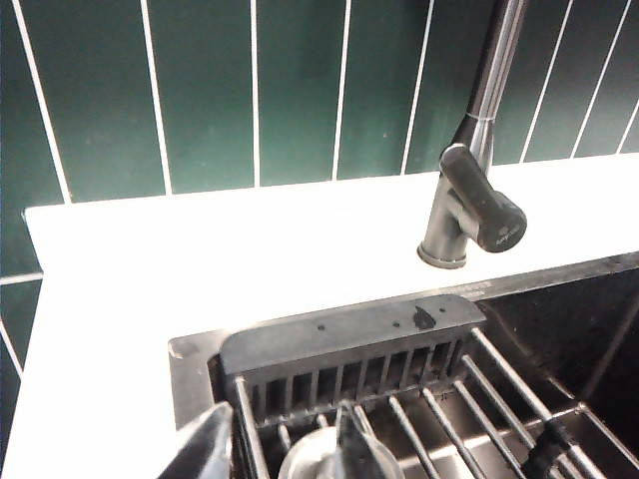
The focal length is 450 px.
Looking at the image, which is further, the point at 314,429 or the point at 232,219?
the point at 232,219

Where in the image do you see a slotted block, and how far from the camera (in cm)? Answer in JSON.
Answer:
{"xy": [349, 339], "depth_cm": 33.7}

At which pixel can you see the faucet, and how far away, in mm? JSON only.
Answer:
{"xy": [470, 201], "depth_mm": 349}

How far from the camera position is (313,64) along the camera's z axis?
377 mm

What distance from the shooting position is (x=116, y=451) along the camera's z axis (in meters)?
0.255

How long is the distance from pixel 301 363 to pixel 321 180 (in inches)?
7.46

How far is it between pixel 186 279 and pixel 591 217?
47.6cm

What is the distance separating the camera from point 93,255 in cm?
40.2

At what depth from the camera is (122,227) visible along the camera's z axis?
0.393 metres

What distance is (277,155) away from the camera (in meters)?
0.411

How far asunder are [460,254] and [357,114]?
0.163m

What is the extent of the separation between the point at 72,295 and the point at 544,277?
413 mm

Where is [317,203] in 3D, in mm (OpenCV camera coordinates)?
(-11, -37, 442)

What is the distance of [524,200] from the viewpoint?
552mm

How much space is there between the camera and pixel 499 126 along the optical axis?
1.600 feet

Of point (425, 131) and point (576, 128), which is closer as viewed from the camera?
point (425, 131)

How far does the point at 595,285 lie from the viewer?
1.455 ft

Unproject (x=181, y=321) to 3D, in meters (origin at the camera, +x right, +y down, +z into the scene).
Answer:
(-0.113, 0.062, 0.349)

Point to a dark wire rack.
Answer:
(488,390)

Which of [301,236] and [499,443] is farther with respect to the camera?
[301,236]
